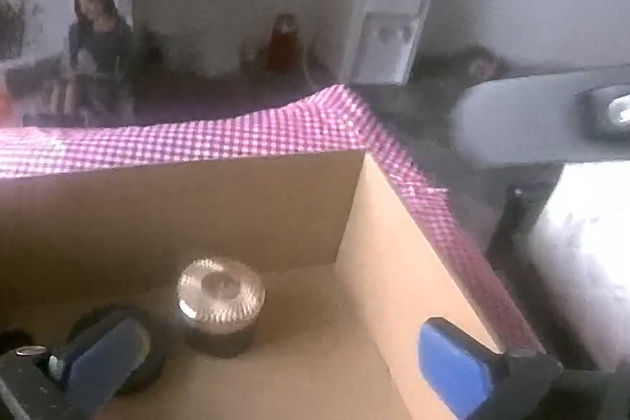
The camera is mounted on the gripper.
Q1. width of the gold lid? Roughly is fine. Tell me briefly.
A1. Roughly 54 mm.

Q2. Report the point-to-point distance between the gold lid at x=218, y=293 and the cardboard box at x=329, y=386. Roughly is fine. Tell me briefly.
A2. Close to 94 mm.

